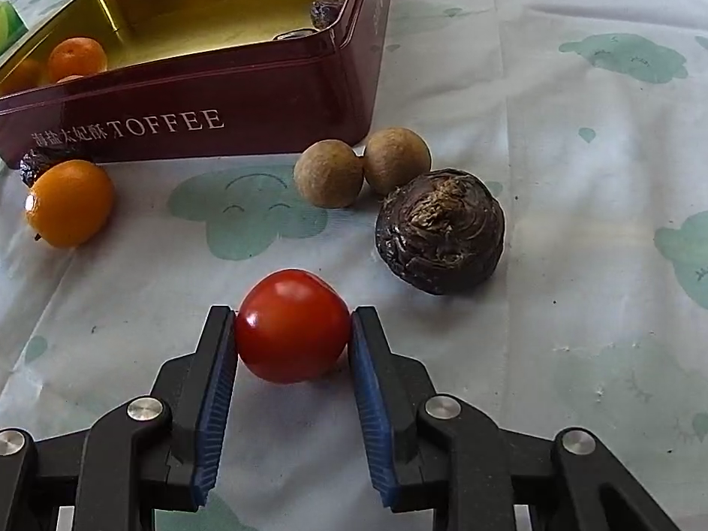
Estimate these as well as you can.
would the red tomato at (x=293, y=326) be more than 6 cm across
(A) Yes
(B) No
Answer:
(B)
